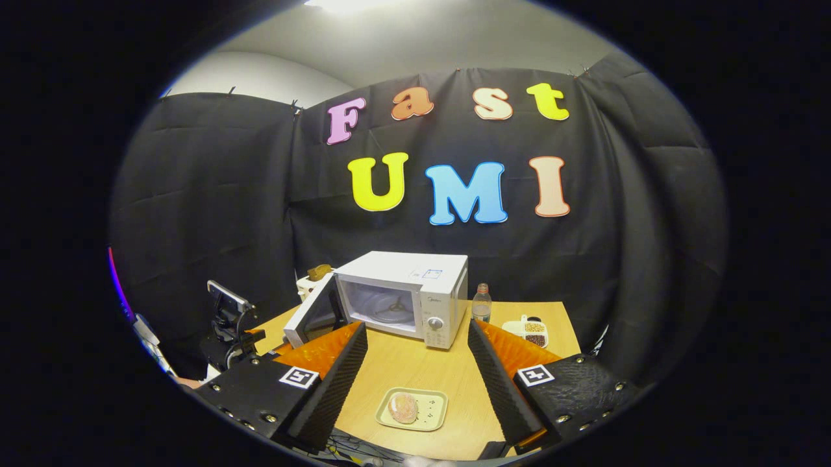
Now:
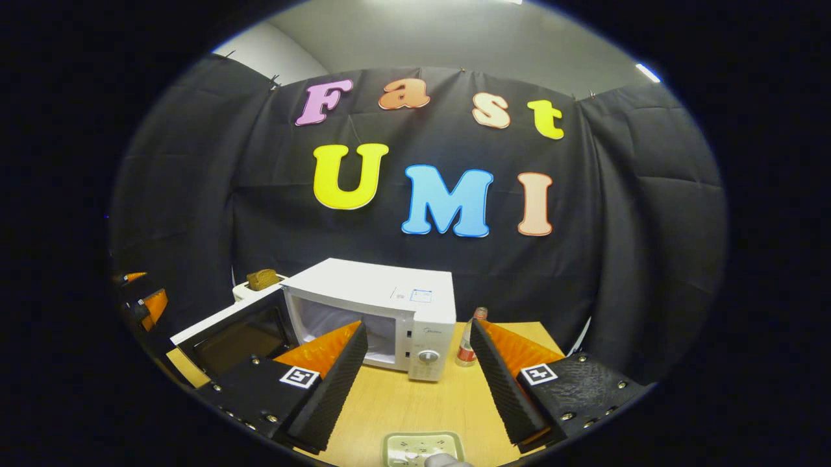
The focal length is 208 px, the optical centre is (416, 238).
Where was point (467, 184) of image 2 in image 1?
[481, 176]
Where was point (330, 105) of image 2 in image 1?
[351, 123]
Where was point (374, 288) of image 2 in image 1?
[399, 270]
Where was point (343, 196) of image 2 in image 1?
[378, 200]
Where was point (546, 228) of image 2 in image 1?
[564, 208]
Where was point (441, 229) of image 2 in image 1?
[464, 219]
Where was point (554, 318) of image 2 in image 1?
[582, 297]
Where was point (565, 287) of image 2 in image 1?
[590, 266]
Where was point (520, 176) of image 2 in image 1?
[531, 162]
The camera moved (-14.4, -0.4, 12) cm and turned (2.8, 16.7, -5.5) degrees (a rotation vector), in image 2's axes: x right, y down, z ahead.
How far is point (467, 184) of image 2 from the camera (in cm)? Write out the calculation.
In image 1: (481, 176)
Lens distortion: too large to triangulate
Depth by eye: about 76.5 cm
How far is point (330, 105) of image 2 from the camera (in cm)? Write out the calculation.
In image 1: (351, 123)
Lens distortion: too large to triangulate
Depth by eye: about 72.2 cm
